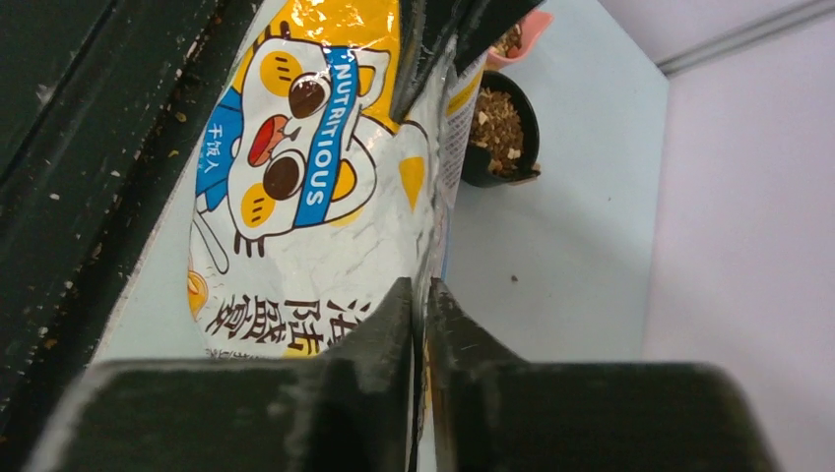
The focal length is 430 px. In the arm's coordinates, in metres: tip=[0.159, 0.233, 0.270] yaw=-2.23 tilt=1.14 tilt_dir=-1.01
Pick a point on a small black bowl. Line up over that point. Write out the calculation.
Small black bowl: pixel (477, 176)
Spot straight below the gripper: (373, 287)
Offset right in the image ≈ 0.234 m
Offset up in the image ≈ 0.127 m
Image right, in the arm's axes = (cos(yaw), sin(yaw)) = (cos(-2.23), sin(-2.23)) = (-0.612, -0.790)
Image up, in the arm's axes = (-sin(yaw), cos(yaw)) = (0.790, -0.612)
Move = offset right × image right + offset up × image up = 0.234 × (-0.612, -0.790) + 0.127 × (0.790, -0.612) = (-0.043, -0.263) m
Goal = tip + move = (0.159, 0.233) + (-0.043, -0.263) = (0.116, -0.030) m
Length of the move = √((-0.043)² + (-0.263)²) = 0.266 m
Lined up before moving (within 0.02 m)? 0.266 ≥ 0.02, so no
